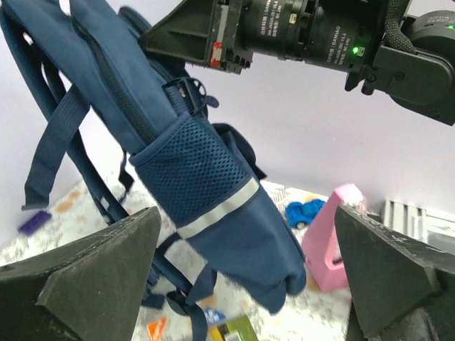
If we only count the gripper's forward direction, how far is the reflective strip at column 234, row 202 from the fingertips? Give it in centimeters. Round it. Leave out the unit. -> 6
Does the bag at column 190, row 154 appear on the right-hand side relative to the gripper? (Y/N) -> N
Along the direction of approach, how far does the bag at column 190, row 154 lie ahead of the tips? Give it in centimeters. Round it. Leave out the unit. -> 8
